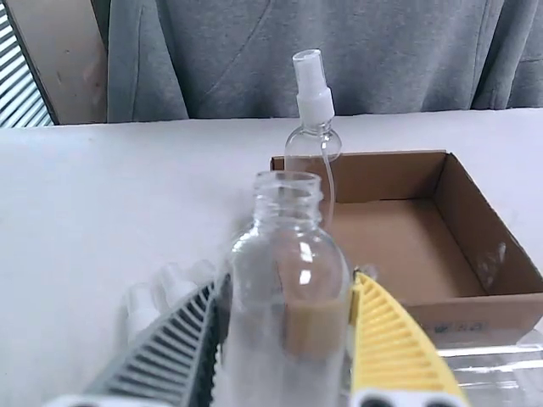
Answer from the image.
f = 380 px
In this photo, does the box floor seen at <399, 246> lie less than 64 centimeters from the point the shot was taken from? yes
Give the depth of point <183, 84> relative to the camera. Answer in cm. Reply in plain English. Along the camera's viewing axis, point <183, 84> is 59.3 centimeters out.
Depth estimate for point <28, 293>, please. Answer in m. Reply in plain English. From the viewpoint of this photo, point <28, 293> is 0.338 meters away.
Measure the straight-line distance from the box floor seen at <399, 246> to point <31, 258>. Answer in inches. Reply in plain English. In the real scene, the box floor seen at <399, 246> and point <31, 258> are separated by 14.3 inches, point to point.
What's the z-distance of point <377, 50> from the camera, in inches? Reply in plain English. Relative to the camera, point <377, 50> sits at a depth of 20.9 inches.
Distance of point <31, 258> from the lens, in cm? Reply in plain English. The range from the camera to point <31, 258> is 37.0 centimeters.
